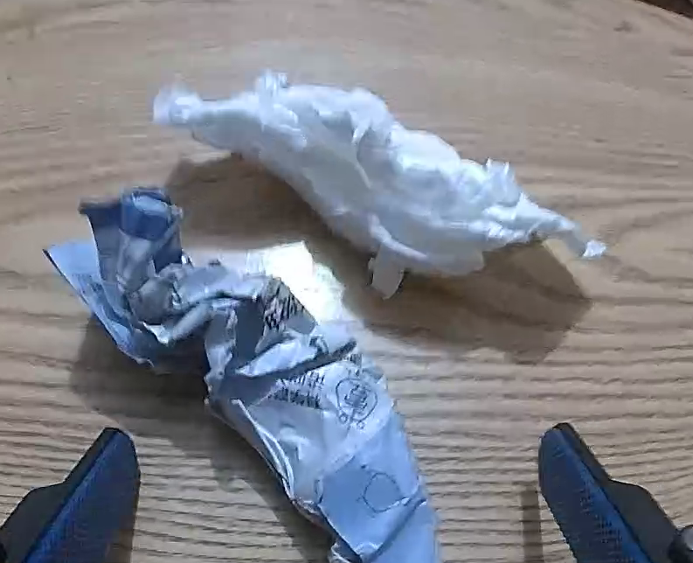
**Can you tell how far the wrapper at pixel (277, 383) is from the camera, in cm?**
That's 10.6 centimetres.

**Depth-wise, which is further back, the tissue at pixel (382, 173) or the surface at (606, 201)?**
The surface at (606, 201) is further away.

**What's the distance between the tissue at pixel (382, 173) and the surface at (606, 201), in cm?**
Around 9.4 centimetres, point to point.

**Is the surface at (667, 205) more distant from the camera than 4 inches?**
yes

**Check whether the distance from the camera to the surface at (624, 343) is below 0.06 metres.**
no

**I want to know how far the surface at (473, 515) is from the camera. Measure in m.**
Approximately 0.116 metres.

